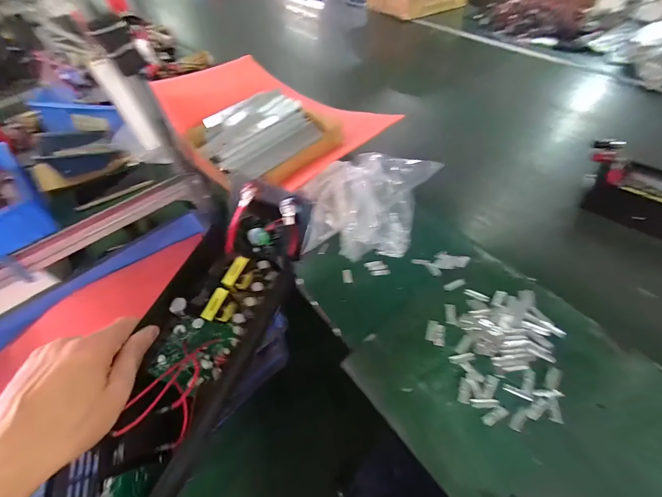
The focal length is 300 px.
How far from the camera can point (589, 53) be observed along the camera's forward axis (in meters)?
0.85

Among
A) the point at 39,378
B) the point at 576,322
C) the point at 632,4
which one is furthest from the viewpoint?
the point at 632,4

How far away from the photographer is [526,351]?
397 mm

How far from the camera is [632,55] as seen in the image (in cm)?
78.6

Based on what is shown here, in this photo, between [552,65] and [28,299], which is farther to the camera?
[552,65]

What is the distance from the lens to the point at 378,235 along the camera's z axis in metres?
0.48

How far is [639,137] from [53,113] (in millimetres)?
1756

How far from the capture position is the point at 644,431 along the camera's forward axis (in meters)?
0.33

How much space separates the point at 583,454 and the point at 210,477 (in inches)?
38.99

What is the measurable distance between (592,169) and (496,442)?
1.909 ft

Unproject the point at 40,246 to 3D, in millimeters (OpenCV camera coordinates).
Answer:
(-552, -5, 578)

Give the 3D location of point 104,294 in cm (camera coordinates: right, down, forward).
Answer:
(-55.5, 11.4, 74.5)

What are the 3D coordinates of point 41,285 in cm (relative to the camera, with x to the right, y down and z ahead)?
(-65.7, 8.4, 69.3)

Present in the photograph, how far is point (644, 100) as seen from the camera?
2.930 ft

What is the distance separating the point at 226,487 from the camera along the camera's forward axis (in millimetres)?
902

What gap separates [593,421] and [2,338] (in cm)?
110.7

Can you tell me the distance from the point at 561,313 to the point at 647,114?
998 mm

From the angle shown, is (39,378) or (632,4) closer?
(39,378)

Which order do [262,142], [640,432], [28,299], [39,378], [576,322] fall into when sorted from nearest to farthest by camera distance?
[39,378] → [640,432] → [576,322] → [262,142] → [28,299]

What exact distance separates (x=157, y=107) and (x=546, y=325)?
755mm

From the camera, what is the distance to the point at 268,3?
79.99 inches

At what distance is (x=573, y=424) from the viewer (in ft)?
1.12

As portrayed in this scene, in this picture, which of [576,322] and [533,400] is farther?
[576,322]
